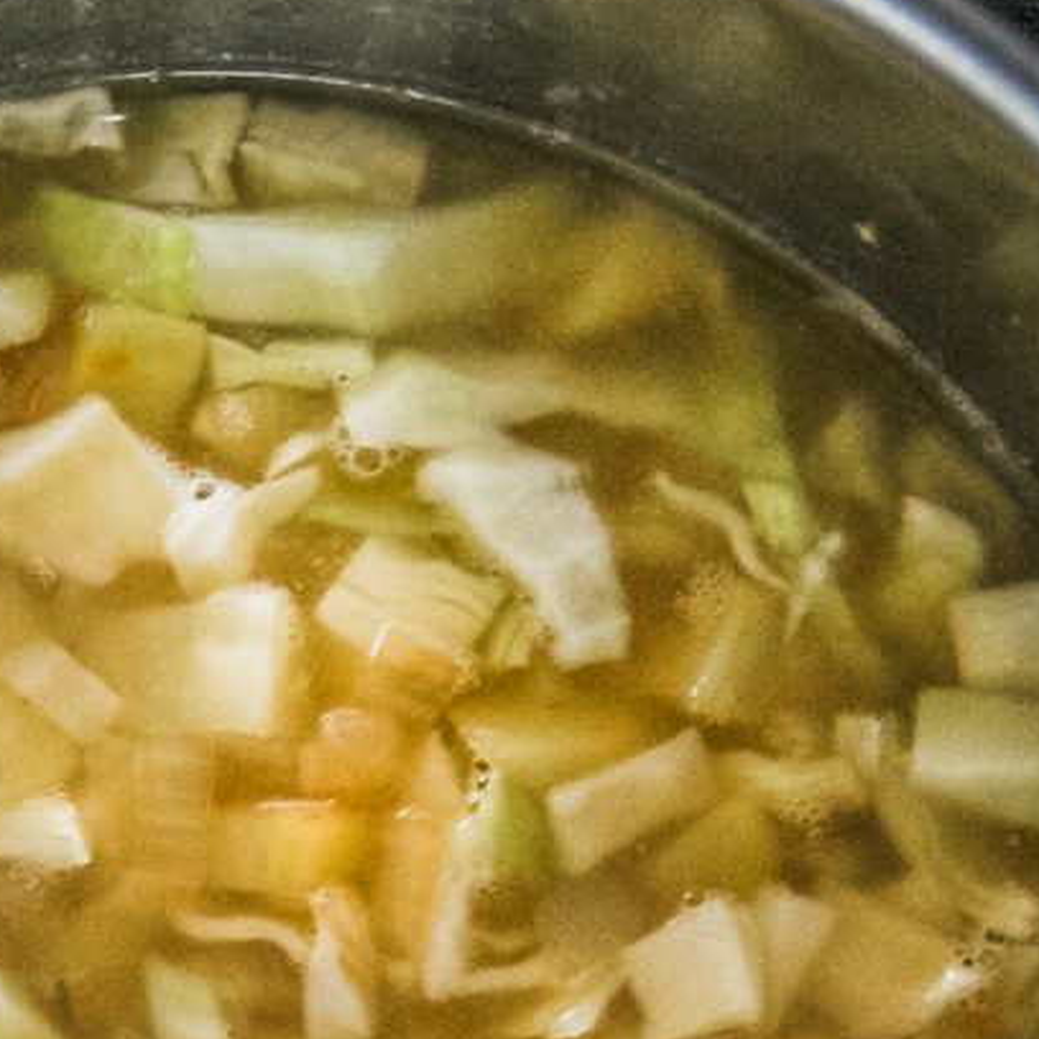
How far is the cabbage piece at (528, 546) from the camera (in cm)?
47.3
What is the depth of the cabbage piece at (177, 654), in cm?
47.4
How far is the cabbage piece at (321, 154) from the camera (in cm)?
48.6
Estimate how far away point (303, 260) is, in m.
0.479
